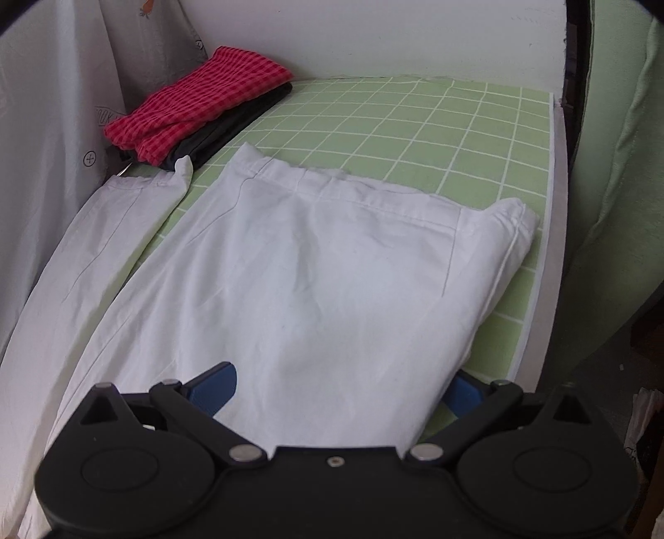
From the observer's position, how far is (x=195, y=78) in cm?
36.6

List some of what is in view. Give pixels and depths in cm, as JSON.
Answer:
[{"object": "folded red checked cloth", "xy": [199, 103], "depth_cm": 32.7}]

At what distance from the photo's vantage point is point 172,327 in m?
0.199

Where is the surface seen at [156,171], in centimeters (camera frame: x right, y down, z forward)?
(-26.2, -16.3, 36.4)

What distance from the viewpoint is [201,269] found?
224 millimetres

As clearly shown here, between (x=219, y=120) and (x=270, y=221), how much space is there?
0.236 metres

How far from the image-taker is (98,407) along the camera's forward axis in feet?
0.210

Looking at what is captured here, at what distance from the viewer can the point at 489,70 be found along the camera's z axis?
286 mm

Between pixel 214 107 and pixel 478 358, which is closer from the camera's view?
pixel 478 358

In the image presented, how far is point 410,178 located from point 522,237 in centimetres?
10.2

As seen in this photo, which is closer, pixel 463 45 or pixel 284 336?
pixel 284 336

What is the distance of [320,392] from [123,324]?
0.609ft

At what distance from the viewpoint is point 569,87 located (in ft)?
0.767

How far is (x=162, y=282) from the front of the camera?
22.9 cm

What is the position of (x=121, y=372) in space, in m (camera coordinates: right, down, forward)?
(-0.167, 0.067, 0.187)

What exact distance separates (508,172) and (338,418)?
22.4 centimetres

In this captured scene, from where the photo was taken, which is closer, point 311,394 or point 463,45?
point 311,394

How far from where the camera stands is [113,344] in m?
0.205
